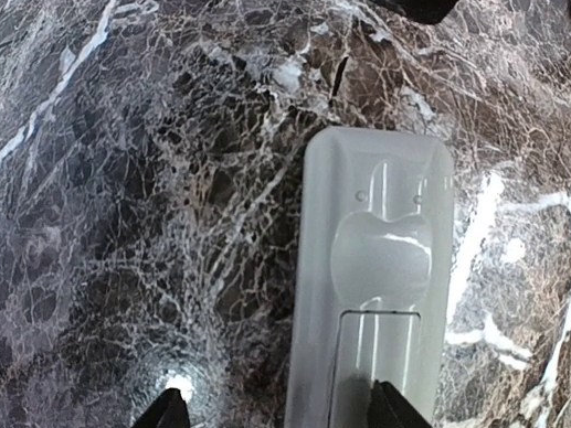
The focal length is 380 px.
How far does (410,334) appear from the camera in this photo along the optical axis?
10.2cm

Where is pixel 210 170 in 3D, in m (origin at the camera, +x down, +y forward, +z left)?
(-0.015, 0.130, 0.026)

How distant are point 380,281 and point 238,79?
8.6 cm

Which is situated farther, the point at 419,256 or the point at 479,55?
the point at 479,55

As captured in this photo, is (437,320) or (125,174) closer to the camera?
(437,320)

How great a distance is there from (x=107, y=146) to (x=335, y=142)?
0.085 metres

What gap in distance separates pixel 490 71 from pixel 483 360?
114 millimetres

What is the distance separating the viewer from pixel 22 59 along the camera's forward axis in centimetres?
13.6

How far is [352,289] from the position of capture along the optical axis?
0.104 meters

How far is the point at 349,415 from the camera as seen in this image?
10.0 cm

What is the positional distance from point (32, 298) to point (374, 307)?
12.9cm

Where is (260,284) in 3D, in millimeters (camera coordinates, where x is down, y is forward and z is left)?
(24, 127, 9)

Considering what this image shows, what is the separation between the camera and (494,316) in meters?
0.124

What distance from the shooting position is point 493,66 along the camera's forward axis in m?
0.132

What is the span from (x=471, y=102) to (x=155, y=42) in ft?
0.417

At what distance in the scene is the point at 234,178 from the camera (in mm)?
130

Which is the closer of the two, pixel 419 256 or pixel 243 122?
pixel 419 256

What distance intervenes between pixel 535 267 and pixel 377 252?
7.5cm

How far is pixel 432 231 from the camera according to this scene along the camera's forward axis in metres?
0.106

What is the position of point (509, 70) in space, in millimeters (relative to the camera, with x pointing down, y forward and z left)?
(-59, 132, -95)

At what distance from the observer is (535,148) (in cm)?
12.9
